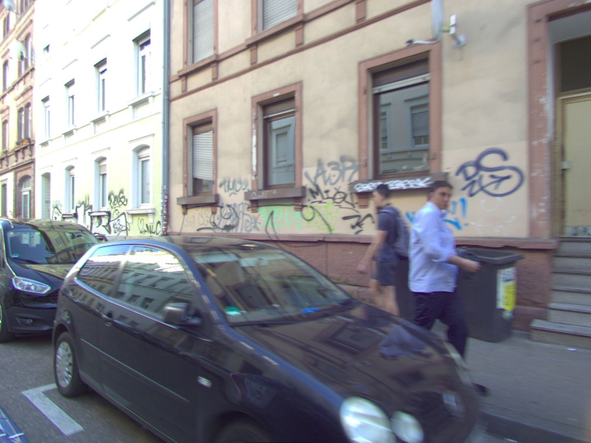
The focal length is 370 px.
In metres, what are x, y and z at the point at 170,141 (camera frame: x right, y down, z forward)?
(-3.33, -2.08, 9.63)

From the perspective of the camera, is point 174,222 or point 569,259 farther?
point 174,222

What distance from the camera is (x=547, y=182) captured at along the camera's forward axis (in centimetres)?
465

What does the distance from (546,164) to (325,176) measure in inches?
127

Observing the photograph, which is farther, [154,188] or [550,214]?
[154,188]

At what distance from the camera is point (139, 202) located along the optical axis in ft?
36.2

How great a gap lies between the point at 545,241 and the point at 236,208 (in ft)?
18.1

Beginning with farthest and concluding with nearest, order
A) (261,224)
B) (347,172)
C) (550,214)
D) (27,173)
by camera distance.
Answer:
1. (27,173)
2. (261,224)
3. (347,172)
4. (550,214)

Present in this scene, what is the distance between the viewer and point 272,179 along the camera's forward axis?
8.10m

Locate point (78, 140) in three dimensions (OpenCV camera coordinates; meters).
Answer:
(-8.20, -2.97, 13.50)

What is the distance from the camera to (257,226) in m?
7.61

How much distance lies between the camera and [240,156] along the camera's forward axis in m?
7.97

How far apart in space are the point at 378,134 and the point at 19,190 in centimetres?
1965

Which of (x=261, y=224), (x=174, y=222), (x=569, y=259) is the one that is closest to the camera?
(x=569, y=259)

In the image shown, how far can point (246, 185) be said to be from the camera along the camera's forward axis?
25.8 ft

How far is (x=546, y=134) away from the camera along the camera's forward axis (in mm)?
4653

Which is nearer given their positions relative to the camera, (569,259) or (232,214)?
(569,259)

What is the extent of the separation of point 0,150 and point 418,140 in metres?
22.7

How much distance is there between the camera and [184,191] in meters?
9.20

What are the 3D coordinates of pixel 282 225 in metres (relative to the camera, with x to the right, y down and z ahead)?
(-0.27, 0.08, 7.21)

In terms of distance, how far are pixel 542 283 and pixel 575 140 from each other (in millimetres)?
2160

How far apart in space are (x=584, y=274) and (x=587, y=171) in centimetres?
149

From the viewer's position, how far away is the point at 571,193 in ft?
17.4
